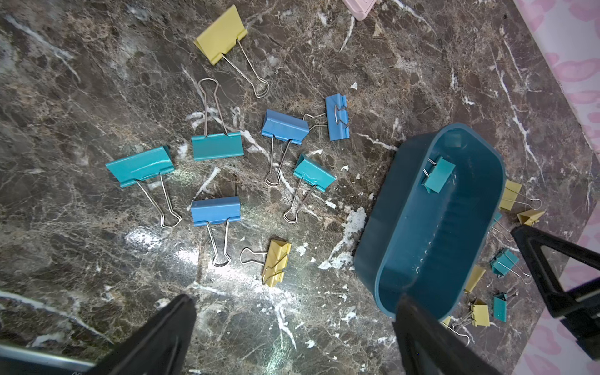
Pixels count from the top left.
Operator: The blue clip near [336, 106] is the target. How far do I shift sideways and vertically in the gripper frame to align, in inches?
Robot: 2.1 inches right; 2.2 inches up
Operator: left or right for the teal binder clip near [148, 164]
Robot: Left
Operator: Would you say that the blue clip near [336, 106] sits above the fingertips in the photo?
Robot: Yes
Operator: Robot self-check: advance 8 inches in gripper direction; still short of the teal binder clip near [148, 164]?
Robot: No
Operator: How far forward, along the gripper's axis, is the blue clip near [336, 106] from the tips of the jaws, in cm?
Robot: 20.7 centimeters
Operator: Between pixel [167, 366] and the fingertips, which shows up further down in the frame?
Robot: Pixel [167, 366]
